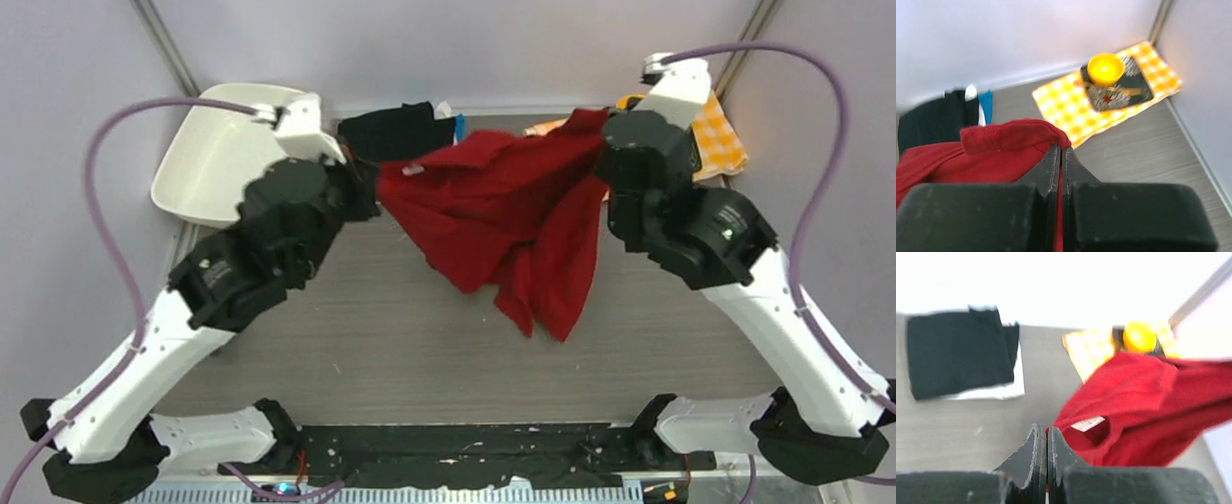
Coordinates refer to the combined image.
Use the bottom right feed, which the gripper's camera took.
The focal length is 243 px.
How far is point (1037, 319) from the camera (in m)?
0.747
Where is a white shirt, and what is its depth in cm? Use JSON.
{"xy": [992, 389], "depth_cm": 55.3}
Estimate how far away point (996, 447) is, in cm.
53.1
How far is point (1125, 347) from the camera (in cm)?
78.0
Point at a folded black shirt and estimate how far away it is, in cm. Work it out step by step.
Location: (955, 351)
Endpoints: (907, 359), (1017, 343)
Apparent size = √((1017 − 907)² + (359 − 343)²) = 111 px
Real size ≈ 24.7 cm
Depth = focal length × real size ÷ apparent size = 243 × 24.7 ÷ 111 = 54.1 cm
